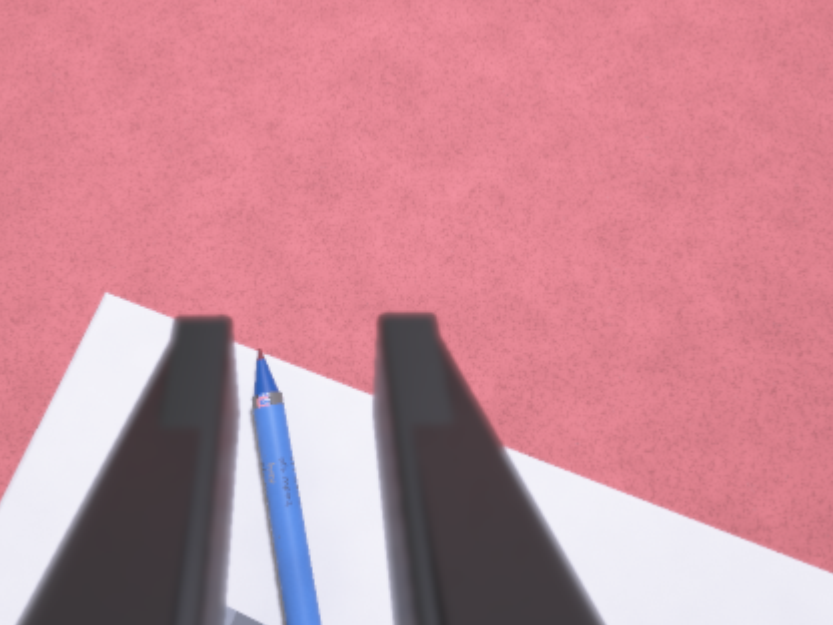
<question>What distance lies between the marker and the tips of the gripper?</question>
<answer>Roughly 20.5 centimetres</answer>
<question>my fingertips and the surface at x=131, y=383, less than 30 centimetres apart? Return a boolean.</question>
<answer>True</answer>
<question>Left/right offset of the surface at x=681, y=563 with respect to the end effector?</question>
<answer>Right 12.9 centimetres</answer>
